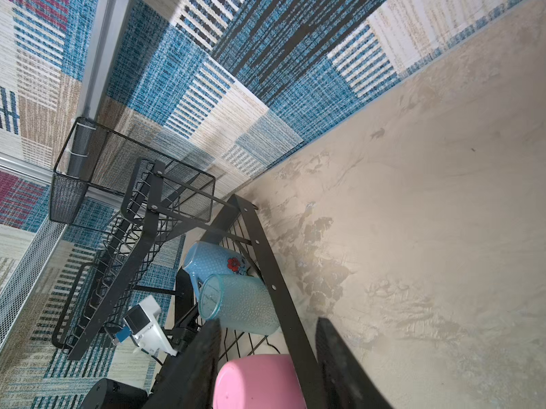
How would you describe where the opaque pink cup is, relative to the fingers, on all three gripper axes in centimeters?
1.3 left, 18.2 down, 8.0 forward
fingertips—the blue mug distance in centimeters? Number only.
34.9
